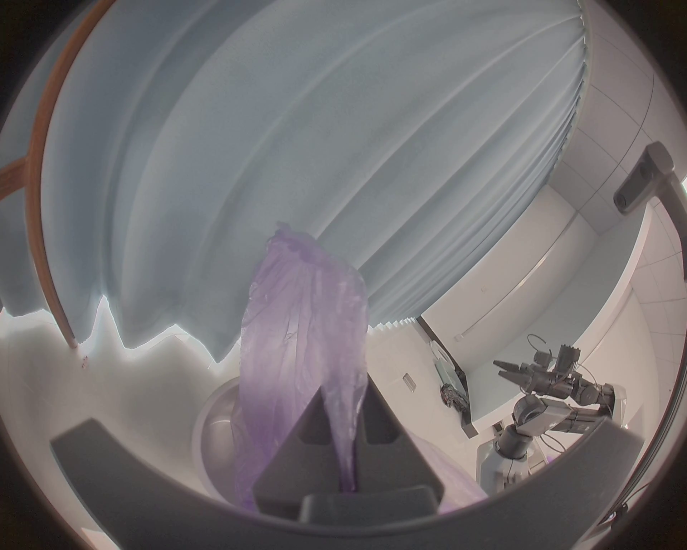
> the depth at point x=468, y=293, in inches? Round it. Answer in JSON.
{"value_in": 80}
> Who's closer to the camera, point x=357, y=132 or point x=441, y=392? Answer in JSON.
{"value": "point x=357, y=132"}
> How far apart are point x=468, y=293 and point x=293, y=210 in real space, point to point, in inches? Round it. Answer in JSON.
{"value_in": 96}
> what's the real distance point x=391, y=188 to point x=357, y=132
Measure in inches. Round it. Answer in JSON.
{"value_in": 6}
